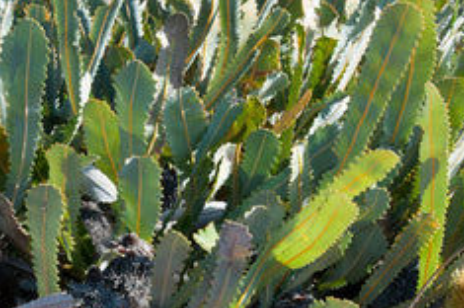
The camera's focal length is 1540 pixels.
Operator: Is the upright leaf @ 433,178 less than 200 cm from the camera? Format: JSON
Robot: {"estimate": true}
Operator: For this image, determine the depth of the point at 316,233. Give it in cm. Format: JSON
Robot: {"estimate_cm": 119}
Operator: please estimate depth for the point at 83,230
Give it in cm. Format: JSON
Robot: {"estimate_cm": 133}
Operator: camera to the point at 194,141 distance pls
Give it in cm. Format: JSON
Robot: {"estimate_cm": 137}
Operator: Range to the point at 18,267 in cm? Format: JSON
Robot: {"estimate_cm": 133}
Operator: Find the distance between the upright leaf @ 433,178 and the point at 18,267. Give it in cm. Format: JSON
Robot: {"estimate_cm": 36}
